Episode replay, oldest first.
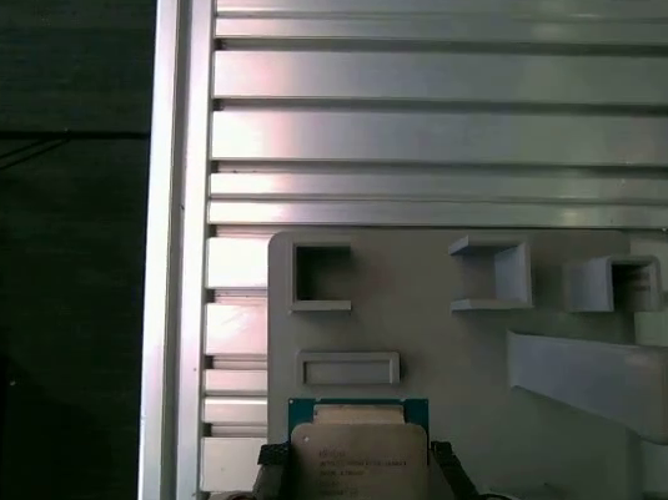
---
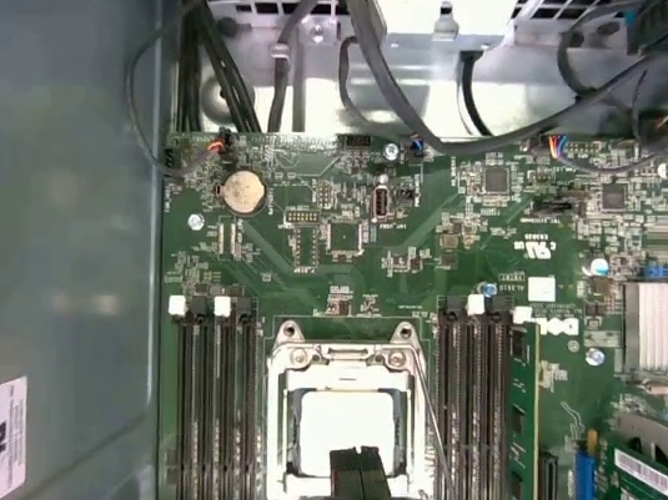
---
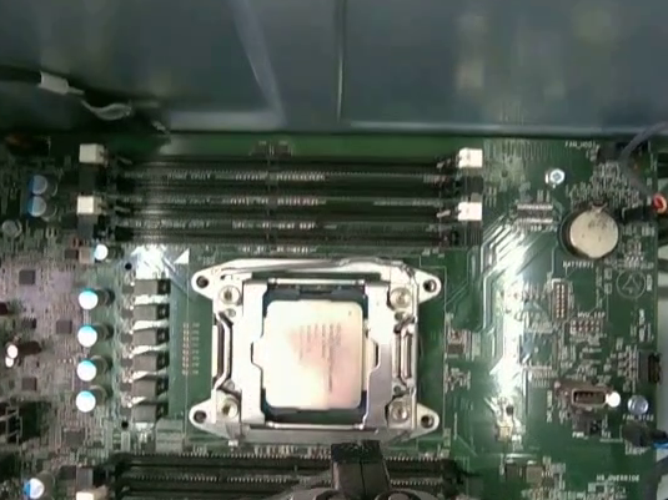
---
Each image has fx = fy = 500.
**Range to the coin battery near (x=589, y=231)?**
20.1 cm

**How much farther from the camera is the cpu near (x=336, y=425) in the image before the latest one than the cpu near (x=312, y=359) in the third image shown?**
3.1 cm

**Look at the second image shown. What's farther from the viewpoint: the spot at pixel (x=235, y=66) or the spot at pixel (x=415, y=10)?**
the spot at pixel (x=235, y=66)

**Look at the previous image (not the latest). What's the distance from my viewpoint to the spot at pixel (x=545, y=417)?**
23.6 cm

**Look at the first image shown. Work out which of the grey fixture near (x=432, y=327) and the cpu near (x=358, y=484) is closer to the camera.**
the cpu

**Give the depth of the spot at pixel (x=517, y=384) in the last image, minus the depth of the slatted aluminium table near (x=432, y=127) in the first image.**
-11.1 cm

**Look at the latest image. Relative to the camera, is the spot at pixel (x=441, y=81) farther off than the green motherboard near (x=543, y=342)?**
no

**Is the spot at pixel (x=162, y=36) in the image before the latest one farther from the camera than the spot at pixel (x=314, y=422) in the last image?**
yes

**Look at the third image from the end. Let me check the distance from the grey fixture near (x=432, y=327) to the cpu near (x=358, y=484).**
15.4 cm

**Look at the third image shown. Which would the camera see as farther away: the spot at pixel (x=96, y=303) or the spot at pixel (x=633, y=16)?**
the spot at pixel (x=96, y=303)

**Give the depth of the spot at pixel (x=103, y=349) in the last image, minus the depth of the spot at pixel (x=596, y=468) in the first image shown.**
-8.1 cm

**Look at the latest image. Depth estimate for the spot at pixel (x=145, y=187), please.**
20.5 cm

